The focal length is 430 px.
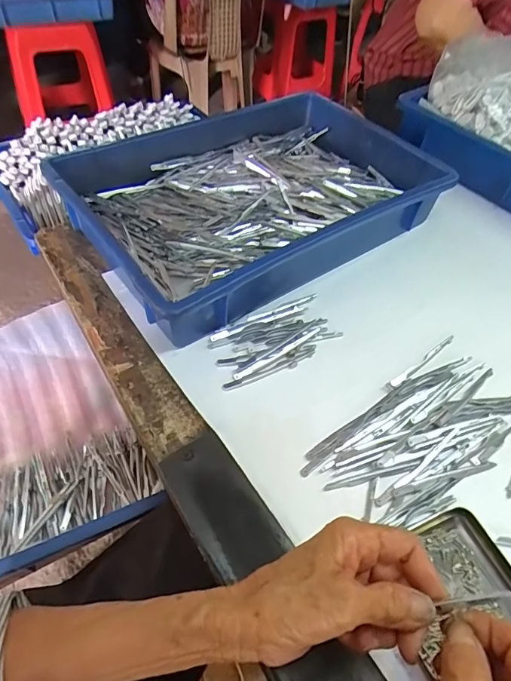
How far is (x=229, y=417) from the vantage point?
385mm

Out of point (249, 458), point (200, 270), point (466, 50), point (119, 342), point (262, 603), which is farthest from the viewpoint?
point (466, 50)

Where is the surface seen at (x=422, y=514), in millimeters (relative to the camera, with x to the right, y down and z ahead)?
(131, 137, 341)

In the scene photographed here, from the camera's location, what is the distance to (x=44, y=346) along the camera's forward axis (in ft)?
1.953

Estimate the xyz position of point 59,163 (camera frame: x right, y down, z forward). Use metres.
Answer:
(-0.235, -0.212, 0.519)

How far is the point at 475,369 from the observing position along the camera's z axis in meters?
0.441

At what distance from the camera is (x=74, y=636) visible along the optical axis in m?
0.235

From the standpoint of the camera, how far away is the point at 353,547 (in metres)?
0.239

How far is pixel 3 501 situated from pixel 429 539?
44.5 centimetres

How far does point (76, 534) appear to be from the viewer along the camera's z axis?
1.360 ft

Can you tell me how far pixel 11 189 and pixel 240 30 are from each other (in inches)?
43.01

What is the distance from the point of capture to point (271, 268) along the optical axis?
0.418 metres

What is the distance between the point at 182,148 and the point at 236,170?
7.8 centimetres

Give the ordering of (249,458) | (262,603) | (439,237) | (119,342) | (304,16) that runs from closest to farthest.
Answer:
(262,603), (249,458), (119,342), (439,237), (304,16)

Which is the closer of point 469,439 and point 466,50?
point 469,439

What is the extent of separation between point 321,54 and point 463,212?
1827 millimetres

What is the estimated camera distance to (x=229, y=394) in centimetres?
40.2

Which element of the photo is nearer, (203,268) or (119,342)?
(119,342)

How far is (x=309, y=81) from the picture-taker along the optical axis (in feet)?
6.911

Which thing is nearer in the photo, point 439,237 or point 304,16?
point 439,237

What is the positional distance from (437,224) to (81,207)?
452mm

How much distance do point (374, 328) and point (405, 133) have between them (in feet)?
1.222

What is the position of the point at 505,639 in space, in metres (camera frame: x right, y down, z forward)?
(0.125, 0.149, 0.216)
